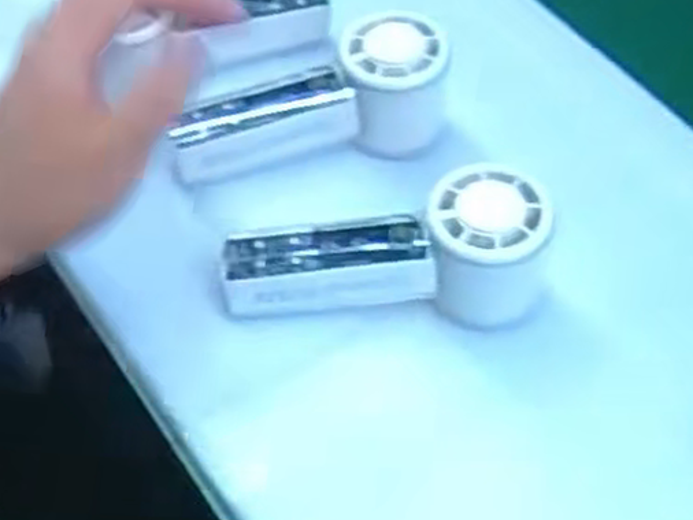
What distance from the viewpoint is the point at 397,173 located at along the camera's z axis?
558 mm

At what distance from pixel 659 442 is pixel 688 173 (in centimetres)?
16.0

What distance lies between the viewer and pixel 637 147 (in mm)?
559

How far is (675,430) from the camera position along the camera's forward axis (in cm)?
46.6

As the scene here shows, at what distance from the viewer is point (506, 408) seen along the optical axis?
477 mm

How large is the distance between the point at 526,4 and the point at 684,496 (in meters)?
0.323

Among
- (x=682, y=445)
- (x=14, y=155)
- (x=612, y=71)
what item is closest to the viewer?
(x=14, y=155)

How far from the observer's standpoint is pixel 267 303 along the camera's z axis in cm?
48.1

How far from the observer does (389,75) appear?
517 mm

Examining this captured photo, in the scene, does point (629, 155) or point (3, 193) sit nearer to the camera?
point (3, 193)

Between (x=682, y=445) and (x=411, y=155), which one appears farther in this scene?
(x=411, y=155)

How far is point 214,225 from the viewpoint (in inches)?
20.89

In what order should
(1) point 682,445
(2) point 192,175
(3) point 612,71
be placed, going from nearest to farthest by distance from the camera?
1. (1) point 682,445
2. (2) point 192,175
3. (3) point 612,71

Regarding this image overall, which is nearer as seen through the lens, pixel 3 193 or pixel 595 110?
pixel 3 193

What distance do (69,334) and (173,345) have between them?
736mm

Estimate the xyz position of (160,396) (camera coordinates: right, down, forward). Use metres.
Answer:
(-0.083, 0.061, 0.465)

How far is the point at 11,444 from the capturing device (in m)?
1.221

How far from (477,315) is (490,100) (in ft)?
0.532

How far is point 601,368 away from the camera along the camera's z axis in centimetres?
48.7

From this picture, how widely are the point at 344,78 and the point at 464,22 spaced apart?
14.2 centimetres

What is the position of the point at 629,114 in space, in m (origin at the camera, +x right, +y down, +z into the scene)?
(0.159, -0.082, 0.572)

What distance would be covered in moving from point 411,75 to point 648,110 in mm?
148

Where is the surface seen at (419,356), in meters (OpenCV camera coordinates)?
(0.035, 0.046, 0.486)
